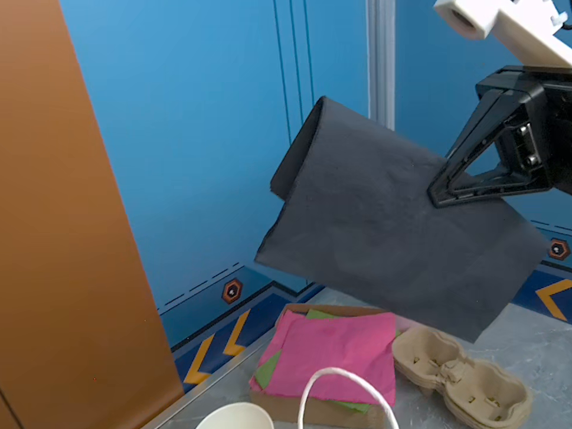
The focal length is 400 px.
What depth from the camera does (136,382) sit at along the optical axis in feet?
2.14

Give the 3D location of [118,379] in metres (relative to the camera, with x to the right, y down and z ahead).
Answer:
(-0.249, 0.236, 0.630)

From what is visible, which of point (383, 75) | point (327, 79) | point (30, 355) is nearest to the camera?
point (30, 355)

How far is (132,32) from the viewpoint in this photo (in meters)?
0.55

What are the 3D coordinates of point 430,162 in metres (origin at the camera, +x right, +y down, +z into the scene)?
(0.098, -0.033, 0.261)

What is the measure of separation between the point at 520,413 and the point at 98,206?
2.022 ft

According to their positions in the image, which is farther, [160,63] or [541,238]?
[160,63]

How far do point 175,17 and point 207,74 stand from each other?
0.260 ft

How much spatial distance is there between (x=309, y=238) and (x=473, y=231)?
0.398ft

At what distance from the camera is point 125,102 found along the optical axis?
1.840 ft

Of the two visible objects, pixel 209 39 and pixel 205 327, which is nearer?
pixel 209 39

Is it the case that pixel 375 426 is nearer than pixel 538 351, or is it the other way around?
pixel 375 426

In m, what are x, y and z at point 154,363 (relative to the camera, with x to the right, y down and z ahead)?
(-0.208, 0.228, 0.668)

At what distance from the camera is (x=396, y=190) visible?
0.26 m

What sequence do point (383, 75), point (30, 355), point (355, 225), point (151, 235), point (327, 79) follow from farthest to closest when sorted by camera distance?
1. point (383, 75)
2. point (327, 79)
3. point (151, 235)
4. point (30, 355)
5. point (355, 225)

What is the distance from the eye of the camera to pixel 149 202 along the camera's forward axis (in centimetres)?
60.9

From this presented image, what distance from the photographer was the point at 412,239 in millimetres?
275

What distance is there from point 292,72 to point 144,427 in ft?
2.01

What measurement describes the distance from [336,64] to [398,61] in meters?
0.15

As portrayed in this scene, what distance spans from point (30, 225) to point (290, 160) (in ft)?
1.29

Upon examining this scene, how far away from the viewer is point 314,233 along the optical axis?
0.27 meters

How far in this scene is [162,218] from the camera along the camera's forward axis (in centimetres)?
62.8

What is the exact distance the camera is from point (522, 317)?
0.72 metres
